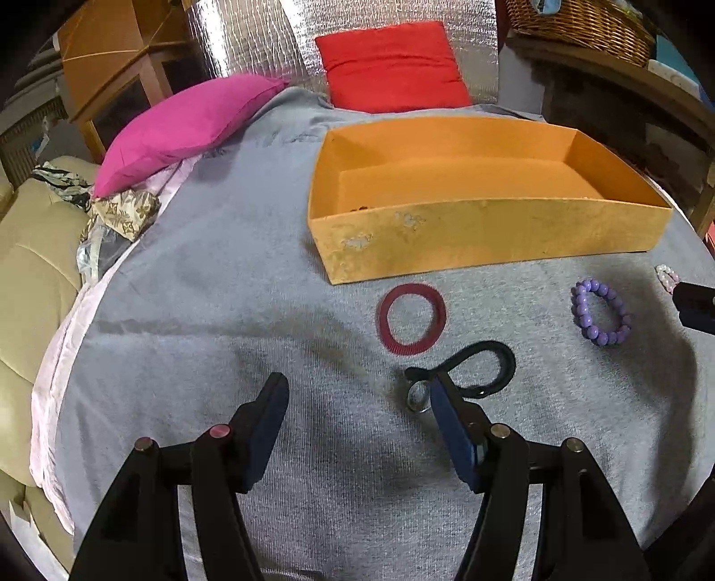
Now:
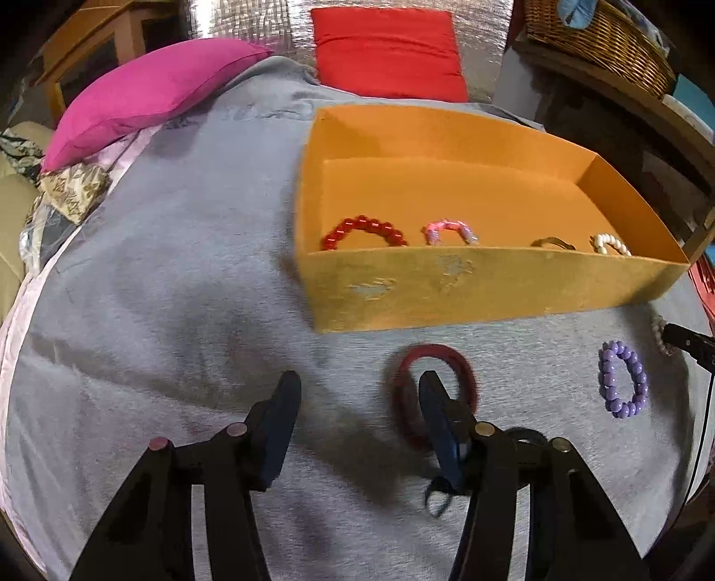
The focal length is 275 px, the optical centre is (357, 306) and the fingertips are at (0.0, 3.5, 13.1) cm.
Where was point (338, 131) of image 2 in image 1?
[346, 146]
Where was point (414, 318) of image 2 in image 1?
[397, 266]
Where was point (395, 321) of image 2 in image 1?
[382, 268]
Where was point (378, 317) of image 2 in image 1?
[369, 266]
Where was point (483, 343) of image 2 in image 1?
[455, 282]
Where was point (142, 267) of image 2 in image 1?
[198, 258]
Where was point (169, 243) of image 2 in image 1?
[219, 240]
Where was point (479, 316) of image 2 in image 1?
[452, 263]
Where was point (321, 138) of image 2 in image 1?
[332, 152]
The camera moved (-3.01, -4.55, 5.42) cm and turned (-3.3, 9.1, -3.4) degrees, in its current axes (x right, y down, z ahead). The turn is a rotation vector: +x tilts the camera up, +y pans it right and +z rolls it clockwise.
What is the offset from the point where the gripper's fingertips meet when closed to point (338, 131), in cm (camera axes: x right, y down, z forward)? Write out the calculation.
In image 1: (346, 146)
Lens distortion: too large to triangulate
Depth ≈ 22.4 cm
Right of the camera ≈ -1.8 cm
Down from the camera ≈ -16.9 cm
Offset = (right, down, depth) − fingertips = (-1.8, -16.9, 22.4) − (0.0, 3.5, 13.1) = (-1.8, -20.4, 9.3) cm
Would closing now pinch that exact spot? no
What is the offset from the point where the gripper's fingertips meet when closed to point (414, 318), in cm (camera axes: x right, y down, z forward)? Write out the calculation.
In image 1: (397, 266)
Lens distortion: small
Corrected for the turn = (397, 266) rotated by (3.3, -9.1, 3.4) degrees = (356, 251)
Shift in y = 251 − 318 = -67 px
Pixels from centre = 251 − 306 = -55 px
Depth = (focal length × move down − pixels from centre × move ahead) / shift = (275 × (-4.55) − (-55) × 5.42) / (-67) = (-1251.25 − (-298.1)) / (-67) = -953.15 / (-67) = 14.2 cm
Right of the camera = (x − centre x) × depth / focal length = (414 − 357) × 14.2 / 275 = 2.9 cm
Down from the camera = (y − centre y) × depth / focal length = (318 − 306) × 14.2 / 275 = 0.6 cm
Offset = (right, down, depth) − fingertips = (2.9, 0.6, 14.2) − (0.0, 3.5, 13.1) = (2.9, -2.9, 1.1) cm
Would closing now pinch that exact spot? no
